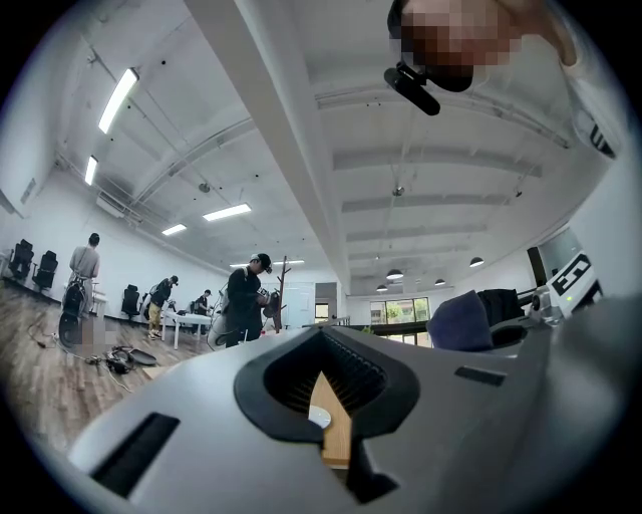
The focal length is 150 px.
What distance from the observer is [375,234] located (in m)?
4.60

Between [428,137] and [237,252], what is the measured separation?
7.08 metres

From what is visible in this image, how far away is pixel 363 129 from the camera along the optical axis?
1923mm

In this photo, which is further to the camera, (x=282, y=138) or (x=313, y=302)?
(x=313, y=302)

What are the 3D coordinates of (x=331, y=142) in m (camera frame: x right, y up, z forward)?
(0.195, 1.873, 2.181)

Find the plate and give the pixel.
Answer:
[319, 415]

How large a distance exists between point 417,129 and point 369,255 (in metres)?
4.30

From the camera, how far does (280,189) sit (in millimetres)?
3183

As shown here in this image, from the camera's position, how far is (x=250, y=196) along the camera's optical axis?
10.845ft

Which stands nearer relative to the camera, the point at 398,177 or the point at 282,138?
the point at 282,138

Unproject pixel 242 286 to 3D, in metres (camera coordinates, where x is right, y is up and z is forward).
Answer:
(-0.814, -0.337, 1.475)

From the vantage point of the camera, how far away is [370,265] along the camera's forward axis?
608.3 cm

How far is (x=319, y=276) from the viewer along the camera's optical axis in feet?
19.31

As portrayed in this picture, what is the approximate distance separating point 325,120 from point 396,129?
1133 mm

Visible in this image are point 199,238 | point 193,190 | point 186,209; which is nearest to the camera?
point 193,190

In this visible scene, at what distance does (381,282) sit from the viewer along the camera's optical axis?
6.21 meters

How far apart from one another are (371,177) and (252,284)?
2.87 metres

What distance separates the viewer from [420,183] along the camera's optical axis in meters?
2.73
